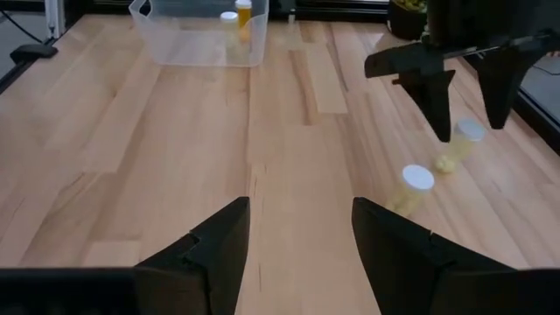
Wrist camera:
One statement says the bottle at (469, 132) is right of the image centre; another says it is left. Which should be rejected, the second or the first? Answer: the second
Which edge of the image, left or right, is the gripper closer to than the white cap at (418, 179) is? Answer: left
Does the left half of the photo contain less or more of the bottle at (469, 132) than the right half? Answer: less
To move the white cap at (418, 179) toward the frame edge it is already nearest, should the wrist yaw left or right? Answer: left
